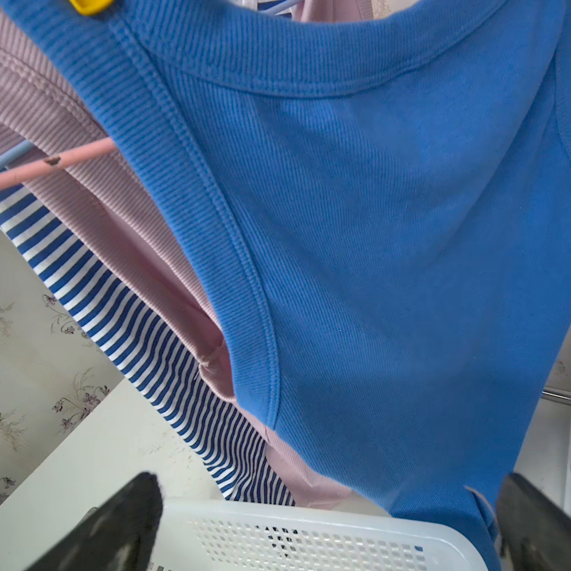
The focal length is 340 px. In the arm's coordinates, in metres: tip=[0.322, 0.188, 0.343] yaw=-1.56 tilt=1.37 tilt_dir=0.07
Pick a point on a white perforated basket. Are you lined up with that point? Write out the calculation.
White perforated basket: at (231, 551)
Where the gripper would land, going straight down: below the picture
Offset right in the picture ~ -0.192 m
Offset up in the picture ~ 0.087 m
Picture right, in the arm's axes = (cos(yaw), sin(yaw)) = (cos(-1.56), sin(-1.56)) = (0.011, -1.000)
Picture up, in the arm's axes = (-sin(yaw), cos(yaw)) = (1.000, 0.011)
Move = offset right * picture right + offset up * picture up = -0.192 * (0.011, -1.000) + 0.087 * (1.000, 0.011) = (0.085, 0.193) m
Goal = tip + move = (0.322, 0.188) + (0.085, 0.193) = (0.407, 0.381) m
Length of the move = sqrt(0.085**2 + 0.193**2) = 0.211 m
Lined up (within 0.02 m)? 0.211 >= 0.02, so no
